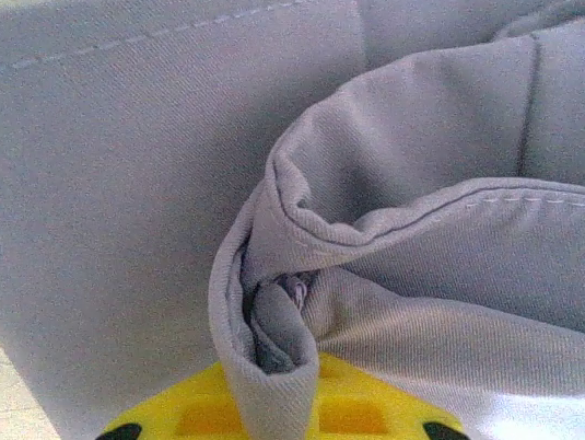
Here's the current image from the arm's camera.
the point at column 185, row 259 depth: 0.10m
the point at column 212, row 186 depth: 0.09m
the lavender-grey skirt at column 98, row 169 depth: 0.08m
